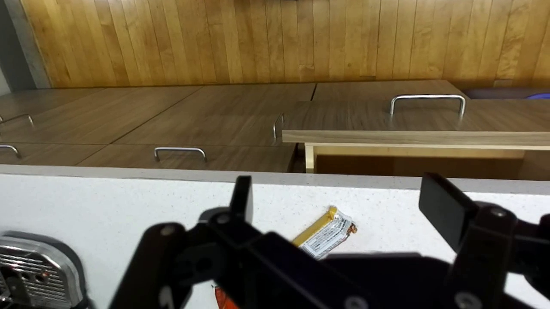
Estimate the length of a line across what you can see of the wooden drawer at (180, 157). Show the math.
Real size: about 42.5 cm
Edge pixels: (90, 157), (292, 159)
Size in pixels = sqrt((292 - 90)^2 + (159 - 157)^2) = 202 px
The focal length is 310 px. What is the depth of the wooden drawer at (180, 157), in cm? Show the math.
Depth = focal length * real size / size in pixels = 310 * 42.5 / 202 = 65.2 cm
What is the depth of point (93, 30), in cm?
131.0
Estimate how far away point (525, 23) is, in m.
1.013
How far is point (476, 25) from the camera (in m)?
1.041
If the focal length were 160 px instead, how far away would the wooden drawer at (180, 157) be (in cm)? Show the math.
Depth = focal length * real size / size in pixels = 160 * 42.5 / 202 = 33.7 cm
